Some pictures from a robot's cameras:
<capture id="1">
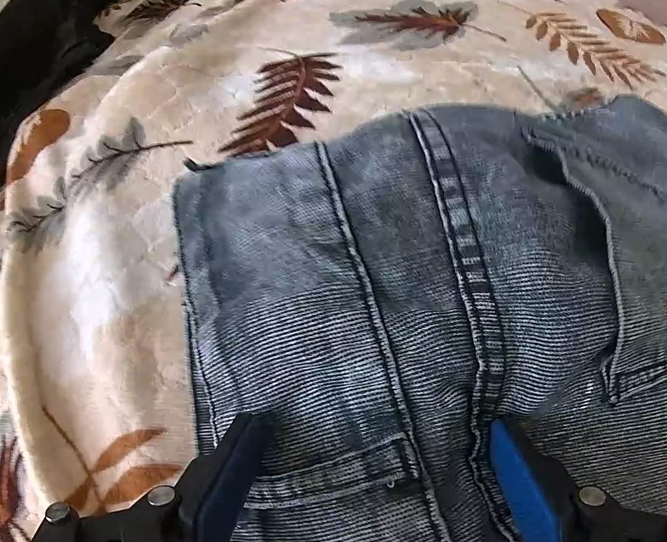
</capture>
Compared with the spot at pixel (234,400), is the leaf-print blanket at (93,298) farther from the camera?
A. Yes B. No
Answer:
A
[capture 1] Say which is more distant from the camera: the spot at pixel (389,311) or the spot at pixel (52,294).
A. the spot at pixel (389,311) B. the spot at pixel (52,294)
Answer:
B
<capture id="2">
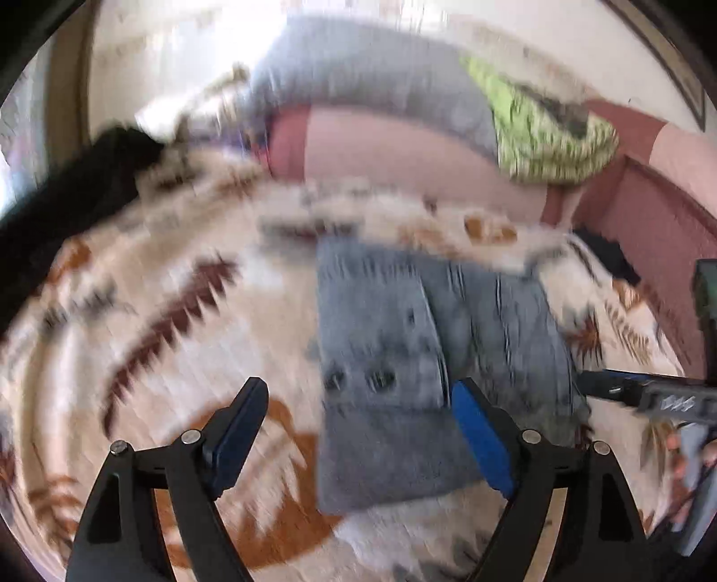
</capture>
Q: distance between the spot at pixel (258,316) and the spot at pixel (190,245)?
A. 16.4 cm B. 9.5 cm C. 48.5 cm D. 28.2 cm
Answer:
A
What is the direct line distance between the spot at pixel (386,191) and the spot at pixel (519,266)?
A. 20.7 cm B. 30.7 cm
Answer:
B
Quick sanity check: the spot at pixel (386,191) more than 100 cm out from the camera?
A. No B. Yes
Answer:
A
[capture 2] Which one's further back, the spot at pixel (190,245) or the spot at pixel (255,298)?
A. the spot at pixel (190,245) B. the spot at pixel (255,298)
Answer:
A
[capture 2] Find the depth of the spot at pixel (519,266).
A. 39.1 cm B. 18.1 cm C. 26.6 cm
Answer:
A
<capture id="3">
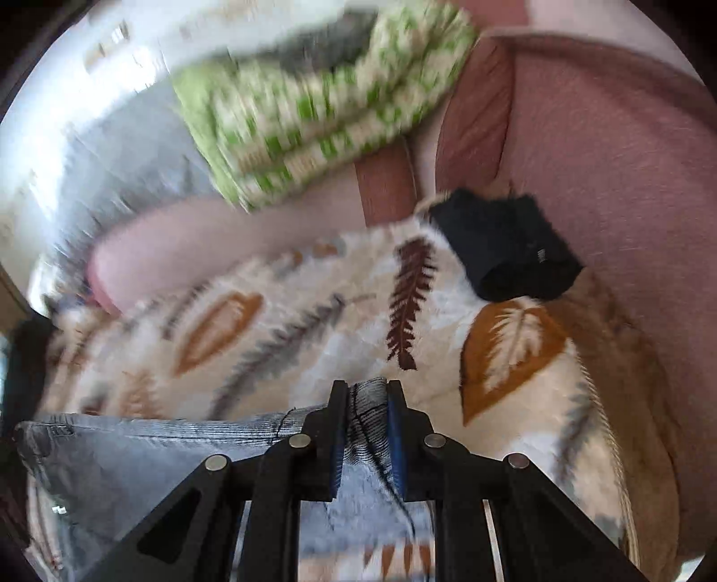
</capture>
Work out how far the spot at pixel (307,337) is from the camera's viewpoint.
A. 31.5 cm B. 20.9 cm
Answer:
A
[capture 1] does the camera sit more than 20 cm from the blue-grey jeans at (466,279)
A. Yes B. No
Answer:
B
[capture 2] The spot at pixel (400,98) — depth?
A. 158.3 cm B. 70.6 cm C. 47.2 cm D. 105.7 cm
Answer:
C
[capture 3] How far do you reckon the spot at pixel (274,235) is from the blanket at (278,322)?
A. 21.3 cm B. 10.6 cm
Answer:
A
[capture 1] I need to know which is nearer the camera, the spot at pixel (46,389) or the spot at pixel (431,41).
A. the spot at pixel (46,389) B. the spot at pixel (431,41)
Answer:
A
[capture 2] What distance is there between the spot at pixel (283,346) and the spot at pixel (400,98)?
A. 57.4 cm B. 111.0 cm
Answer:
A
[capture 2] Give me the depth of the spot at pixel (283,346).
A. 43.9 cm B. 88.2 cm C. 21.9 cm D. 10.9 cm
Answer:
C
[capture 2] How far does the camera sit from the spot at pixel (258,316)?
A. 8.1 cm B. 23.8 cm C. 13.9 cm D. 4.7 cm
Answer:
B
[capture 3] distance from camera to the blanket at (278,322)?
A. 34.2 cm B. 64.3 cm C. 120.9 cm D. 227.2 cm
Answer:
A
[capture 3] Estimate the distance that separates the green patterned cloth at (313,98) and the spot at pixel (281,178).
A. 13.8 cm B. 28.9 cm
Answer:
A
